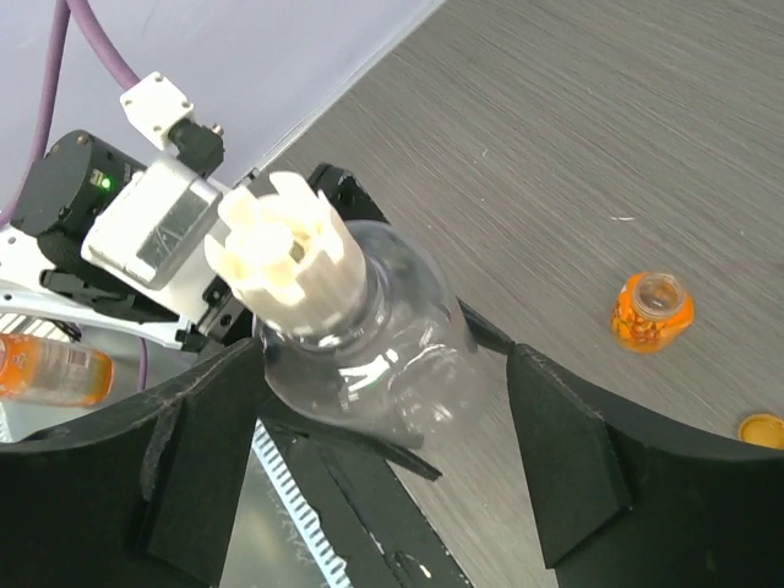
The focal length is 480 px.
- How far should you strafe to line up with the orange bottle at pixel <654, 309>?
Options: right 21.8cm | left 21.8cm
- right 21.8cm
- Depth reading at the cream-white cap at pixel <289, 260>?
Options: 10.4cm | 4.7cm | 1.0cm | 2.2cm
- 10.4cm
- What is the distance between the camera and the orange cap at pixel <761, 429>?
Options: 12.5cm | 23.0cm | 42.3cm | 77.8cm
- 42.3cm
- Which way is the cream-white cap at pixel <289, 260> from the fingertips, left or right, and how far?
- left 2.0cm
